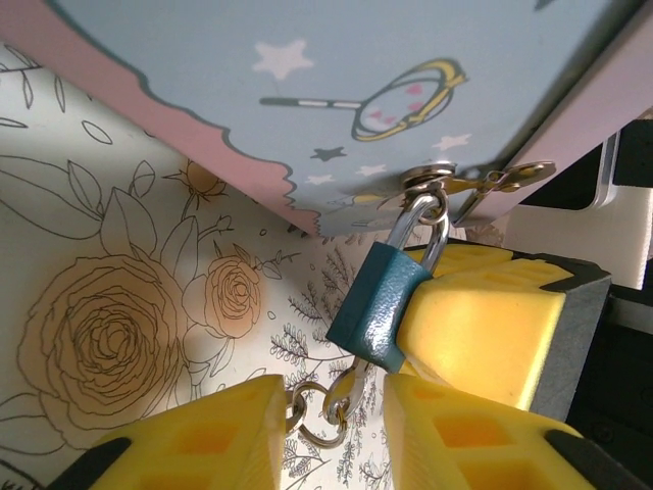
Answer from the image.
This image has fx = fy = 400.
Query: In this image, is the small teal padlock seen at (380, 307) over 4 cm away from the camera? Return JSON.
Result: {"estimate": true}
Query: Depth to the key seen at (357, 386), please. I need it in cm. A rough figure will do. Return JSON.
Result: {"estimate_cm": 11}
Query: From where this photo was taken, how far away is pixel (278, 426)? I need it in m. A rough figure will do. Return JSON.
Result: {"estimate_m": 0.08}
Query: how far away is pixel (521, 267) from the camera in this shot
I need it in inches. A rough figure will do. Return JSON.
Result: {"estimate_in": 5}
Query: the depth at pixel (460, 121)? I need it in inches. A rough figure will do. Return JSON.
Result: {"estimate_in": 3}
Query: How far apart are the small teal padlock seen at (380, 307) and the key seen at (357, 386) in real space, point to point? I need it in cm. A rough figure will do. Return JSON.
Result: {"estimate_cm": 3}
